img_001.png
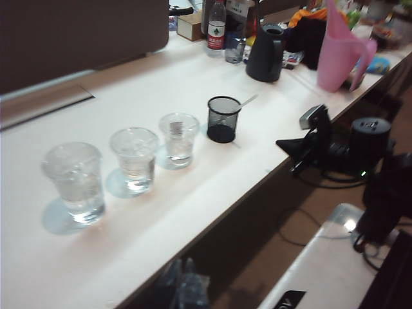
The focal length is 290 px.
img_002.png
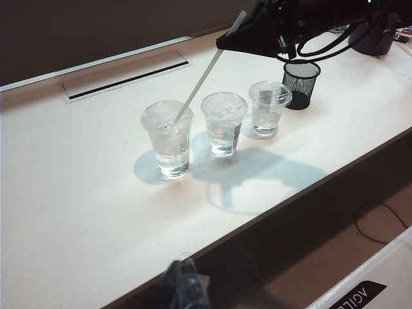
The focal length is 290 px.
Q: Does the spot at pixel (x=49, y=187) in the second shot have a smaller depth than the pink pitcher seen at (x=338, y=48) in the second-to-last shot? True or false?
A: true
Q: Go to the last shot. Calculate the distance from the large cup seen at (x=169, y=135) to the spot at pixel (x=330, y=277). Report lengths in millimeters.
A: 1202
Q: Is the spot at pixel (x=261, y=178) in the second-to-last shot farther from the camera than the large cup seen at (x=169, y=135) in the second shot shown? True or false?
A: true
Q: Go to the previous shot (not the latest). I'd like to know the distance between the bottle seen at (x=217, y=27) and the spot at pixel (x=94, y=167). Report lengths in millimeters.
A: 848
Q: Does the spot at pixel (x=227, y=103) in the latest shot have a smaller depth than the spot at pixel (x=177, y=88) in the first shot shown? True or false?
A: true
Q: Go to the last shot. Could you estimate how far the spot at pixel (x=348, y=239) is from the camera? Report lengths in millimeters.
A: 1489
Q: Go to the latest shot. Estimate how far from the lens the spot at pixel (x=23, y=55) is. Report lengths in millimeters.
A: 792
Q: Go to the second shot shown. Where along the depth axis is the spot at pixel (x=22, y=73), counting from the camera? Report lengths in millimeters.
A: 824
